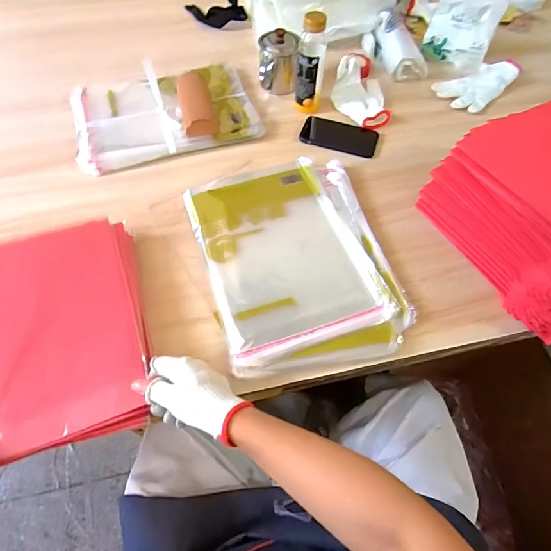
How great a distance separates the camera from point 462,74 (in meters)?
0.829

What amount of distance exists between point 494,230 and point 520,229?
0.040m

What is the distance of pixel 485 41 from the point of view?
0.814 meters

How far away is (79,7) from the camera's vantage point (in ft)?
2.991

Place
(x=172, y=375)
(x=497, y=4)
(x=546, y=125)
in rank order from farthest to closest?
(x=497, y=4) > (x=546, y=125) > (x=172, y=375)

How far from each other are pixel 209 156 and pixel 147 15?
1.719ft

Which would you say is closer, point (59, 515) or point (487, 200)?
point (487, 200)

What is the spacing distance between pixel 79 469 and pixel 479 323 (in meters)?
1.192

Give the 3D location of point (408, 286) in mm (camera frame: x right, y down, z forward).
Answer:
(209, 17, 596)

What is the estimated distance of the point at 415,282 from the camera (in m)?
0.597

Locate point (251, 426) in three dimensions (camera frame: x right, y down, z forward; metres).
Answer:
(-0.025, 0.154, 0.388)

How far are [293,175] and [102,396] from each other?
1.516 ft

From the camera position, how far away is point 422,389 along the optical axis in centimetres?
63.8

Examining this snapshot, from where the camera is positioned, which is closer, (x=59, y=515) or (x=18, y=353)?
(x=18, y=353)

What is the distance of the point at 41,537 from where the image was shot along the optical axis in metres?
1.070

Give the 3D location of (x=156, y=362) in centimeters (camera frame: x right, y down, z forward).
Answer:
(-14.6, 10.7, 46.3)

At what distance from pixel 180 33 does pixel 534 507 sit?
1.527 m

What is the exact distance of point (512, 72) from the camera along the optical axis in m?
0.814

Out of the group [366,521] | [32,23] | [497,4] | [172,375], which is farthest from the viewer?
[32,23]

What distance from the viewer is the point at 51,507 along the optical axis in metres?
1.105

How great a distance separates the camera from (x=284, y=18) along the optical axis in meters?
0.848

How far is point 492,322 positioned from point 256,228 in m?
0.387
